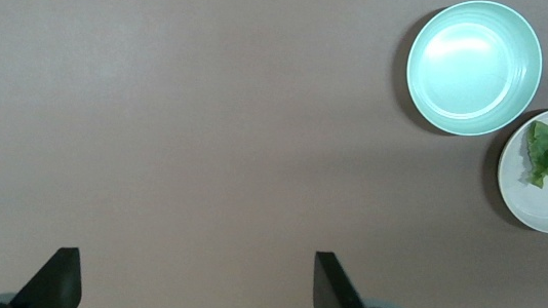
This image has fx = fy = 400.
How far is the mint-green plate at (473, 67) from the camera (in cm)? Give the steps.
Actual span ≈ 19.8 cm
Edge pixels: (474, 1), (474, 135)
Apparent span = 135 − 1 = 134 px
Depth = focal length × actual span ÷ apparent span = 400 × 19.8 ÷ 134 = 59.1 cm
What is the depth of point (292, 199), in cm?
63.8
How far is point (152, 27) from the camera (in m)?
0.609
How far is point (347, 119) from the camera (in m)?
0.621
